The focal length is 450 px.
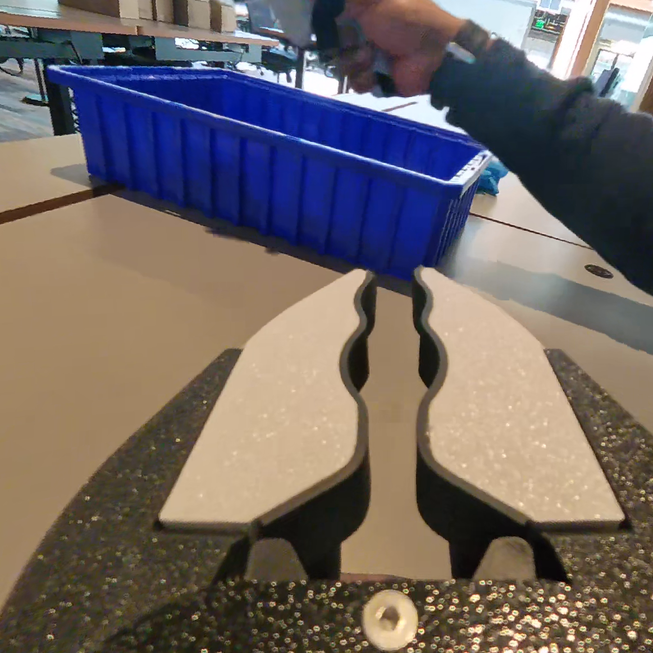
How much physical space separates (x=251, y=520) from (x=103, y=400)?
0.739 ft

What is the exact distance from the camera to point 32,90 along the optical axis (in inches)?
154.85

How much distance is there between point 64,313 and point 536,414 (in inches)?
12.68

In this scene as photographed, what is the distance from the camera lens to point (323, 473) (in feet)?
0.23

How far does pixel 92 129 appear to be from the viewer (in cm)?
49.4

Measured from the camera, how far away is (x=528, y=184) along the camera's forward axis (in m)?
0.39

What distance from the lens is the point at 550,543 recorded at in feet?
0.19

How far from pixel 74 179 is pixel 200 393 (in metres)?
0.52

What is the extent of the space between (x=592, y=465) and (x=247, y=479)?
0.05 meters

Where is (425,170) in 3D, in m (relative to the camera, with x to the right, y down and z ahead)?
(0.139, -0.212, 0.593)

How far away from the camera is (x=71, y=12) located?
2023 millimetres

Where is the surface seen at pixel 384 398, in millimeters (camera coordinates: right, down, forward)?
(40, 45, 286)

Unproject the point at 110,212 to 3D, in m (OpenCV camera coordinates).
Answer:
(-0.196, -0.108, 0.460)

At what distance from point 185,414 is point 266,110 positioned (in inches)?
26.15

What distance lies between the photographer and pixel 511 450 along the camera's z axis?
69 millimetres

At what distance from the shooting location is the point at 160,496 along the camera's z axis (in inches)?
2.79

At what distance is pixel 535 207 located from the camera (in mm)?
699
